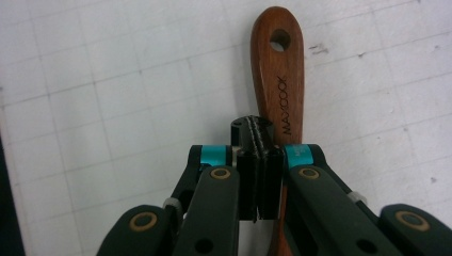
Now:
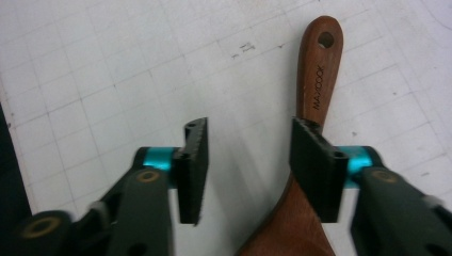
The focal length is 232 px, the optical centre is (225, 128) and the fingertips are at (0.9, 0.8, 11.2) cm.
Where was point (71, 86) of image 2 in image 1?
[83, 64]
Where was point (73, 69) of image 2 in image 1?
[86, 41]
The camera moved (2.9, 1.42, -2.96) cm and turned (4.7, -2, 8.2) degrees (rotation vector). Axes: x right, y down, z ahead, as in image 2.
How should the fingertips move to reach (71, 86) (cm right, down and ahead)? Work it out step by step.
Same point in image 1: (83, 64)
Lens distortion: small
With the camera's turn undone = (83, 64) rotated by (-4.7, 2, -8.2) degrees = (90, 105)
Disparity in x = 90 - 71 = 19 px
Pixels from centre = 90 - 225 = -135 px
Depth = (focal length * move right - pixels from centre * move ahead) / disparity = (232 * 2.9 - (-135) * (-2.96)) / 19 = (672.8 - 399.6) / 19 = 273.2 / 19 = 14.4 cm
Right of the camera = (x - centre x) * depth / focal length = (71 - 225) * 14.4 / 232 = -9.6 cm
Down from the camera = (y - centre y) * depth / focal length = (86 - 128) * 14.4 / 232 = -2.6 cm
Offset = (right, down, depth) - fingertips = (-9.6, -2.6, 14.4) - (0.9, 0.8, 11.2) = (-10.5, -3.4, 3.2) cm
Between the fingers? no
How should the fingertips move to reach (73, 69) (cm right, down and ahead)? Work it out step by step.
Same point in image 1: (86, 41)
Lens distortion: small
With the camera's turn undone = (86, 41) rotated by (-4.7, 2, -8.2) degrees = (91, 83)
Disparity in x = 91 - 73 = 18 px
Pixels from centre = 91 - 225 = -134 px
Depth = (focal length * move right - pixels from centre * move ahead) / disparity = (232 * 2.9 - (-134) * (-2.96)) / 18 = (672.8 - 396.64) / 18 = 276.16 / 18 = 15.3 cm
Right of the camera = (x - centre x) * depth / focal length = (73 - 225) * 15.3 / 232 = -10.0 cm
Down from the camera = (y - centre y) * depth / focal length = (69 - 128) * 15.3 / 232 = -3.9 cm
Offset = (right, down, depth) - fingertips = (-10.0, -3.9, 15.3) - (0.9, 0.8, 11.2) = (-10.9, -4.7, 4.1) cm
Between the fingers? no
